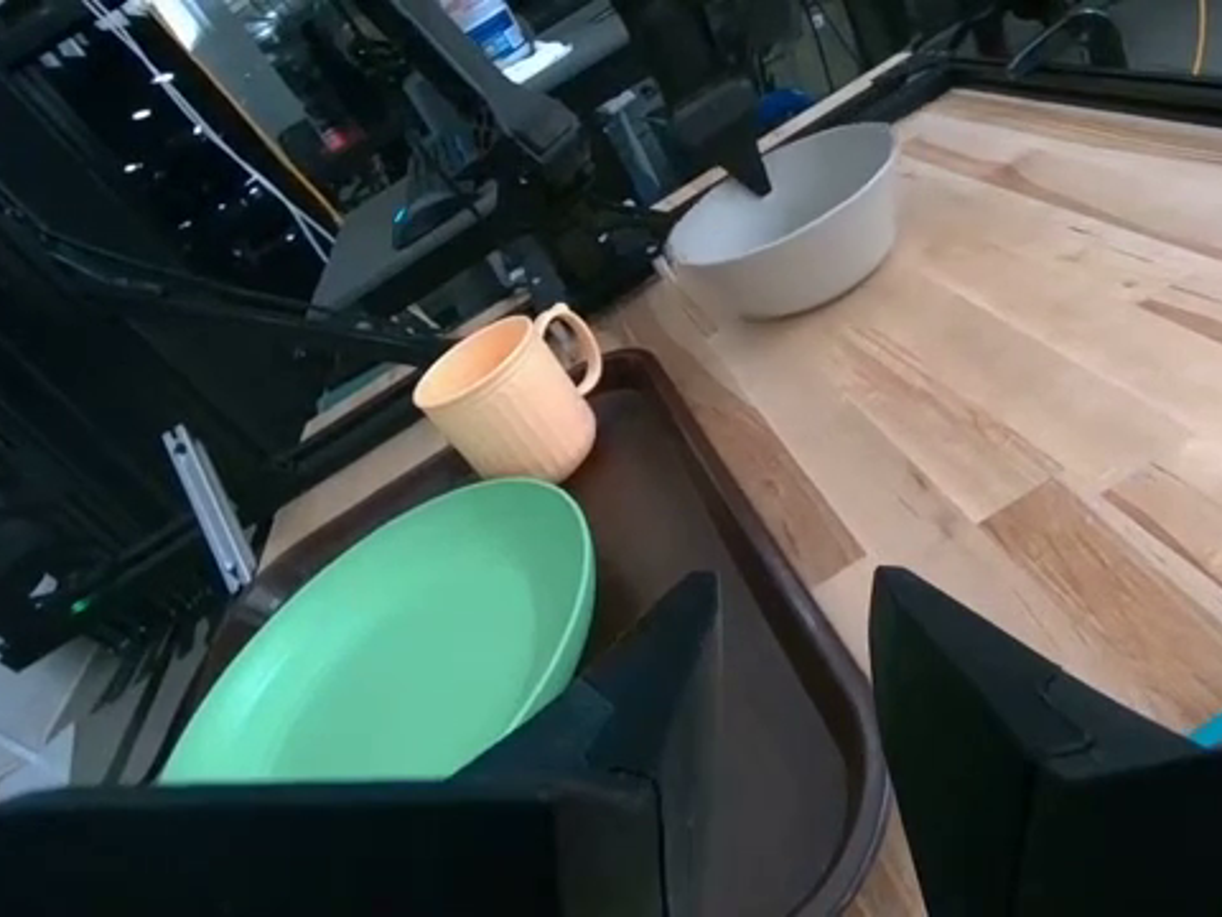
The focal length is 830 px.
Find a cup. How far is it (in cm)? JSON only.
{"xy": [497, 393], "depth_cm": 48.0}
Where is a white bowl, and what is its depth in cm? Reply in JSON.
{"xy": [775, 253], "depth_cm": 53.0}
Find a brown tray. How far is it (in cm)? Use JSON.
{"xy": [795, 793], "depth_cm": 29.0}
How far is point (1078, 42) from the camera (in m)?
0.634
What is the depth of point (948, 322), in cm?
46.9
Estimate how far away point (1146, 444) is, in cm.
33.5
